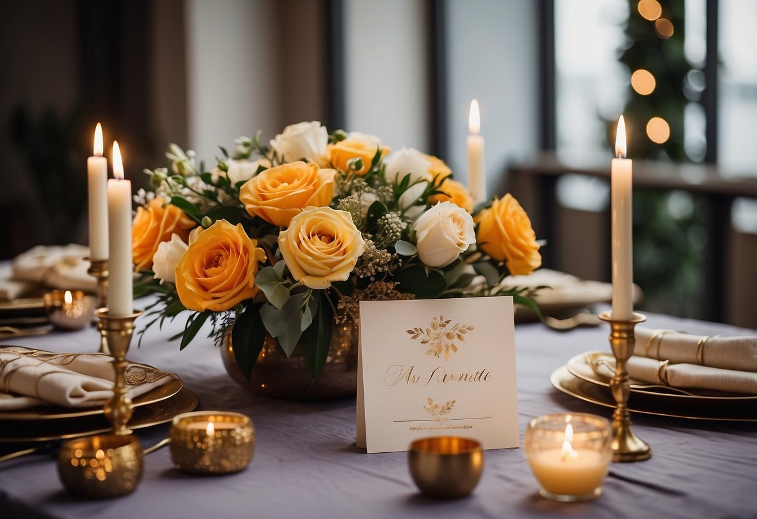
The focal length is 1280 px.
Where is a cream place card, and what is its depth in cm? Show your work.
Position in the image: (436, 372)
Opposite edges: (359, 384), (515, 360)
Span in pixels = √((515 - 359)² + (384 - 360)²) = 158 px
Real span ≈ 13.8 cm
Depth = focal length · real span / span in pixels = 1280 · 13.8 / 158 = 111.8 cm
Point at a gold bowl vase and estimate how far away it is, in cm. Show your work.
Position in the image: (297, 369)
Opposite edges: (228, 372), (356, 365)
Span in pixels = √((356 - 228)² + (372 - 365)²) = 128 px
Real span ≈ 12.1 cm
Depth = focal length · real span / span in pixels = 1280 · 12.1 / 128 = 121.0 cm
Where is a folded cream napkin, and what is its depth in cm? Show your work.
Position in the image: (55, 267)
Opposite edges: (13, 262), (94, 277)
Span in pixels = √((94 - 13)² + (277 - 262)²) = 82 px
Real span ≈ 11.5 cm
Depth = focal length · real span / span in pixels = 1280 · 11.5 / 82 = 179.5 cm
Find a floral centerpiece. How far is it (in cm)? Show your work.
Position in the image: (317, 237)
Opposite edges: (135, 246), (532, 231)
Span in pixels = √((532 - 135)² + (246 - 231)²) = 397 px
Real span ≈ 36.7 cm
Depth = focal length · real span / span in pixels = 1280 · 36.7 / 397 = 118.3 cm
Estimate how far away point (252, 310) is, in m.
1.170
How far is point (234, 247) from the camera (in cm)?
113.3
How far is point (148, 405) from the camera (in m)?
1.184
